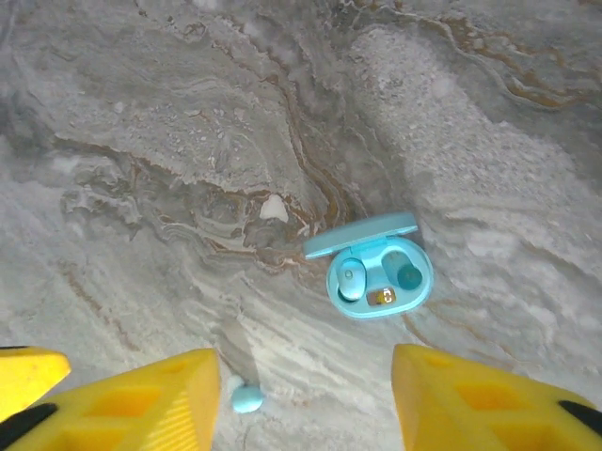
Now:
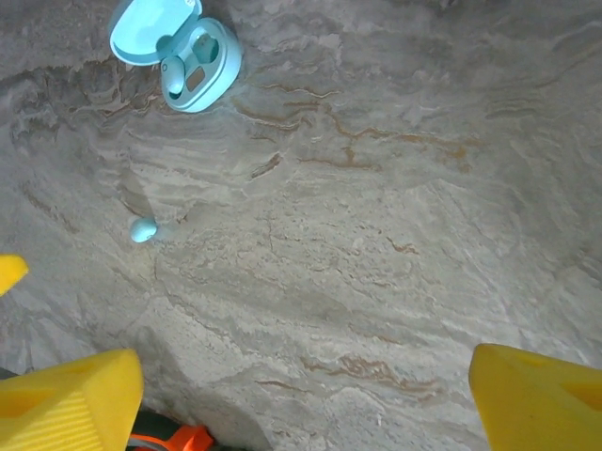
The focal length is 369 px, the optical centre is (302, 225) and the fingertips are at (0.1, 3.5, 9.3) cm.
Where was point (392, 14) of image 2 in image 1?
out of view
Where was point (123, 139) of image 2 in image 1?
[236, 285]
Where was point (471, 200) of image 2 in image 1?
out of view
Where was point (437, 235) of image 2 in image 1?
out of view
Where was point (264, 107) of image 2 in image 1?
[443, 341]
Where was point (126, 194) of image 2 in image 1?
[224, 342]
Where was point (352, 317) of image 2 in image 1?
out of view
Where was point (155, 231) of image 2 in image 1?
[261, 403]
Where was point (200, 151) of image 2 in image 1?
[345, 346]
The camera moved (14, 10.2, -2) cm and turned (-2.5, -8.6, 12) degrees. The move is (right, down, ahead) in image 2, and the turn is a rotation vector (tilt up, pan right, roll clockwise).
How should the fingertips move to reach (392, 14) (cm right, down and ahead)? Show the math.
In image 1: out of view, so can't triangulate
Estimated depth ≈ 16.8 cm
Right of the camera ≈ 4.2 cm
Down from the camera ≈ -9.8 cm
Offset = (right, down, depth) - fingertips = (4.2, -9.8, 16.8) - (0.1, 3.5, 9.3) = (4.1, -13.3, 7.5) cm
Is that point where the fingertips would close? no
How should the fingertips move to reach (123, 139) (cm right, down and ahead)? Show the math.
In image 1: (236, 285)
Lens distortion: small
Corrected for the turn = (236, 285) rotated by (2.5, 8.6, -12) degrees = (304, 274)
Shift in x = 304 - 123 = 181 px
Pixels from centre = 304 - 302 = 2 px
Depth = (focal length * move right - pixels from centre * move ahead) / shift = (369 * 14 - 2 * (-2)) / 181 = (5166 - (-4)) / 181 = 5170 / 181 = 28.6 cm
Right of the camera ≈ -14.0 cm
Down from the camera ≈ -6.8 cm
Offset = (right, down, depth) - fingertips = (-14.0, -6.8, 28.6) - (0.1, 3.5, 9.3) = (-14.1, -10.3, 19.3) cm
Is that point where the fingertips would close? no
